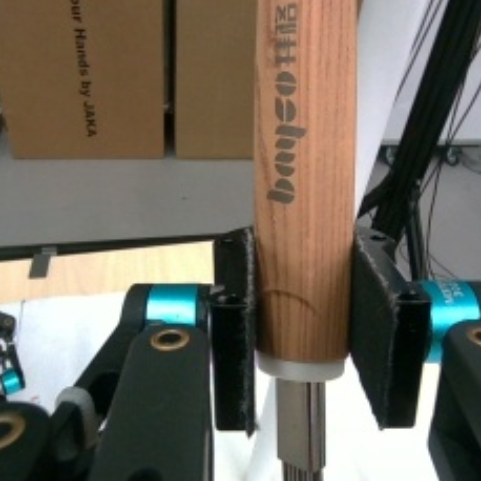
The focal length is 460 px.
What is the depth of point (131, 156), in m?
2.06
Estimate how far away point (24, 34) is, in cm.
165.1
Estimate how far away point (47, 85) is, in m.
1.78
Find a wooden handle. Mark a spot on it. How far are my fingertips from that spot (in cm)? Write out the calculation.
Where the fingertips would meet: at (287, 276), depth ~ 11.2 cm
Wooden handle: at (305, 47), depth ~ 9.0 cm
Ahead = object depth - fingertip depth = 9.0 - 11.2 = -2.2 cm
Right of the fingertips ~ 0.2 cm
Down from the fingertips ~ -4.6 cm
Total distance = sqrt(ahead**2 + right**2 + down**2) = sqrt((-2.2)**2 + 0.2**2 + (-4.6)**2) = 5.1 cm
